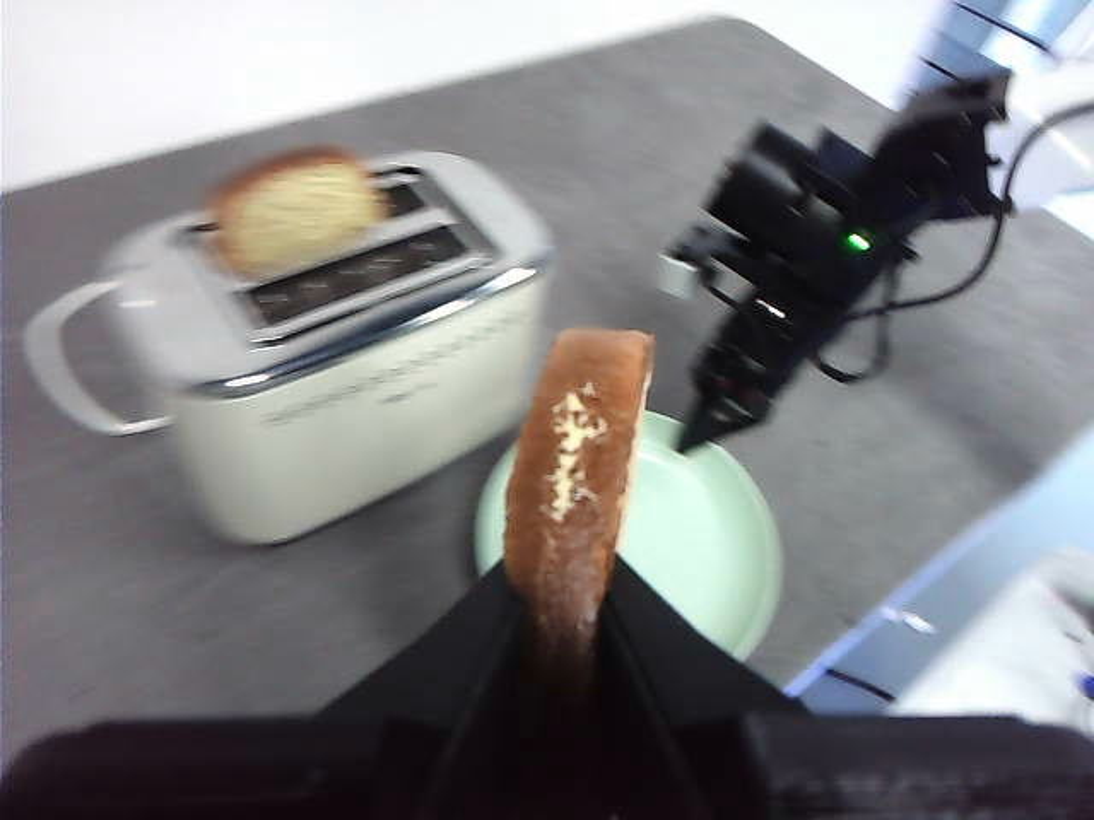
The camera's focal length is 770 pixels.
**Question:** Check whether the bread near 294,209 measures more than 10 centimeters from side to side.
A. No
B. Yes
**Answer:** A

